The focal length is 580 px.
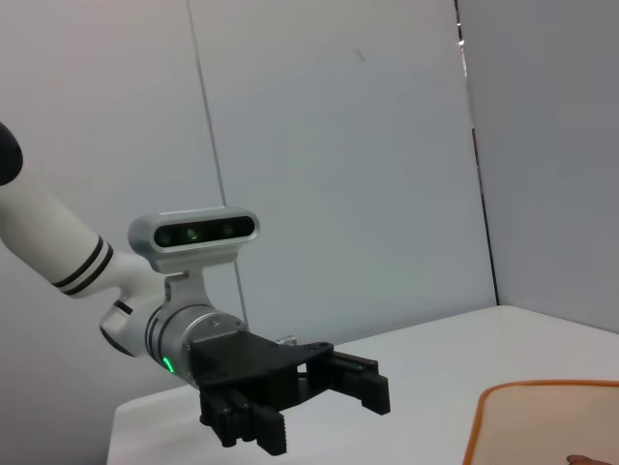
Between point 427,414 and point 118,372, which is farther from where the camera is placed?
point 118,372

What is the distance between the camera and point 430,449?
560 millimetres

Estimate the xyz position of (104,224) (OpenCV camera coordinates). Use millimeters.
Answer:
(-298, -14, 832)

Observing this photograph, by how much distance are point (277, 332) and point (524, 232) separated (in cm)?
40.6

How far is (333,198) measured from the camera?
90.8 cm

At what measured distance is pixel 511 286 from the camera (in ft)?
3.134

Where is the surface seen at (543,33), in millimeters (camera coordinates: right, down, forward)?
(291, -257, 758)

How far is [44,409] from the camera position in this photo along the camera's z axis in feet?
2.686

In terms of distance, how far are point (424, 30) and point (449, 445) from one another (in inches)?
24.64

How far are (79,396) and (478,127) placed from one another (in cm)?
72.1

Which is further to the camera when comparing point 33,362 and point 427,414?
point 33,362

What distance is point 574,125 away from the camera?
0.743 meters

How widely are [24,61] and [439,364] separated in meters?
0.683

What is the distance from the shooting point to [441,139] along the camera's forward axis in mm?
941

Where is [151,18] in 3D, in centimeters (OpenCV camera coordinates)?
(-23.0, -30.0, 82.5)

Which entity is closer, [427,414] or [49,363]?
[427,414]

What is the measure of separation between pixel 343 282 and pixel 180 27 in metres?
0.446

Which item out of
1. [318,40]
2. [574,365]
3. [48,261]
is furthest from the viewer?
[318,40]

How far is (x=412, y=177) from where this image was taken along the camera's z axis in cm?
93.5

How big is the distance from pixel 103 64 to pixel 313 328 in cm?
49.0

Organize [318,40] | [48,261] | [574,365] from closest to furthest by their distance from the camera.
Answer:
[48,261]
[574,365]
[318,40]

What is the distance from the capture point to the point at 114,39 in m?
0.817

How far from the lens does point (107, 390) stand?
0.835 metres
